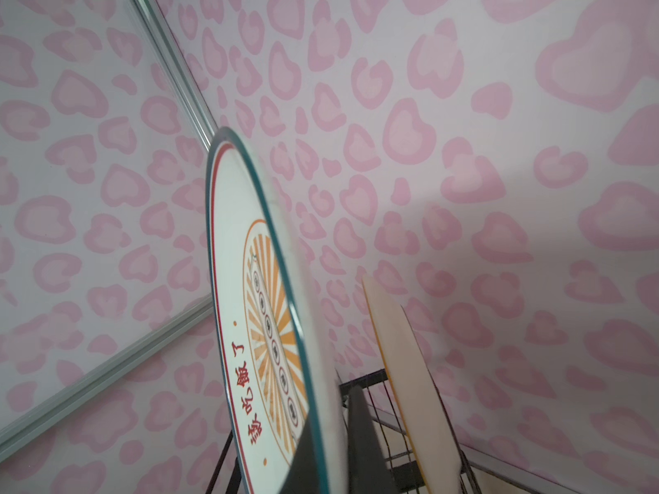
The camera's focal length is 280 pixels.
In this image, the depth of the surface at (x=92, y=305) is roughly 46.7 centimetres.
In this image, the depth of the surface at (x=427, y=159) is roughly 33.7 centimetres.
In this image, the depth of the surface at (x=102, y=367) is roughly 43.7 centimetres.
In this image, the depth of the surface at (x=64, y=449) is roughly 43.0 centimetres.
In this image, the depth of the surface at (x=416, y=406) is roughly 17.7 centimetres.
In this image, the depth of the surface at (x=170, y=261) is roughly 54.3 centimetres.
